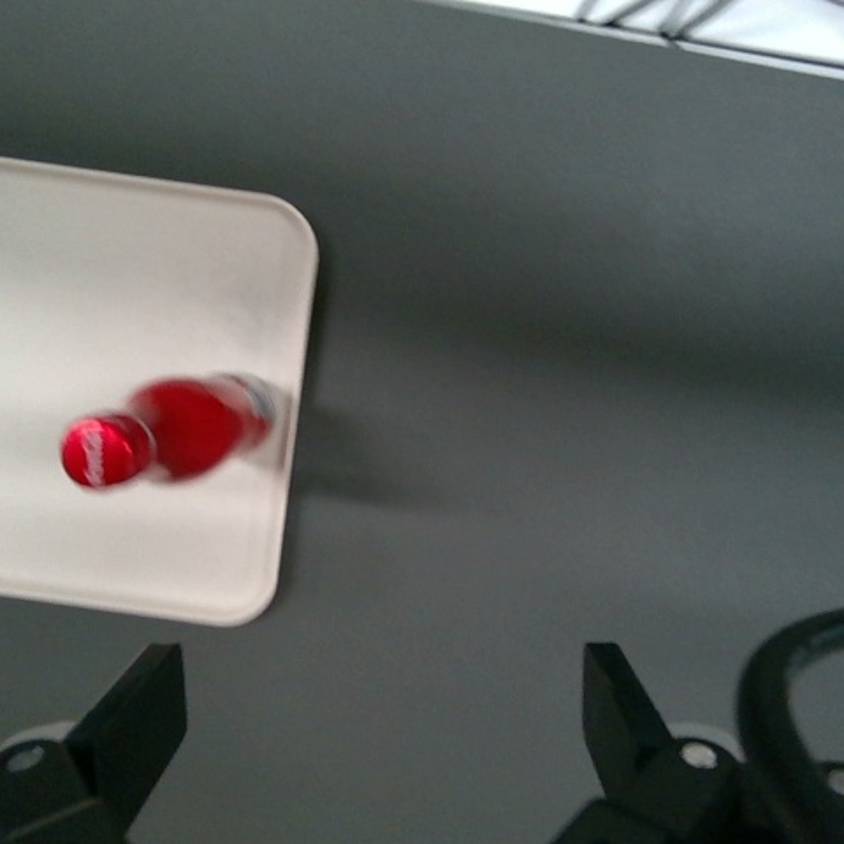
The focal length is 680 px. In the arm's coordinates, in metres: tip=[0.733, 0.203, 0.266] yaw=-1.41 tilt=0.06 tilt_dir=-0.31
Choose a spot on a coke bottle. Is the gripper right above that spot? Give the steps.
Coke bottle: at (174, 428)
Where the gripper would land: (393, 472)
Offset right in the picture ≈ -0.090 m
Offset up in the picture ≈ 0.043 m
Picture right, in the arm's axes = (cos(yaw), sin(yaw)) = (cos(-1.41), sin(-1.41)) = (0.160, -0.987)
Picture up, in the arm's axes = (-sin(yaw), cos(yaw)) = (0.987, 0.160)
Move = offset right × picture right + offset up × picture up = -0.090 × (0.160, -0.987) + 0.043 × (0.987, 0.160) = (0.028, 0.096) m
Goal = tip + move = (0.733, 0.203) + (0.028, 0.096) = (0.761, 0.299) m
Distance to move = √(0.028² + 0.096²) = 0.100 m
Lined up (within 0.02 m)? 0.100 ≥ 0.02, so no
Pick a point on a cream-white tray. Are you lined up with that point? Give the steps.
Cream-white tray: at (6, 283)
Where the gripper would land: (393, 472)
Offset right in the picture ≈ -0.242 m
Offset up in the picture ≈ 0.126 m
Picture right, in the arm's axes = (cos(yaw), sin(yaw)) = (cos(-1.41), sin(-1.41)) = (0.160, -0.987)
Picture up, in the arm's axes = (-sin(yaw), cos(yaw)) = (0.987, 0.160)
Move = offset right × picture right + offset up × picture up = -0.242 × (0.160, -0.987) + 0.126 × (0.987, 0.160) = (0.086, 0.259) m
Goal = tip + move = (0.733, 0.203) + (0.086, 0.259) = (0.819, 0.462) m
Distance to move = √(0.086² + 0.259²) = 0.273 m
Lined up (within 0.02 m)? 0.273 ≥ 0.02, so no
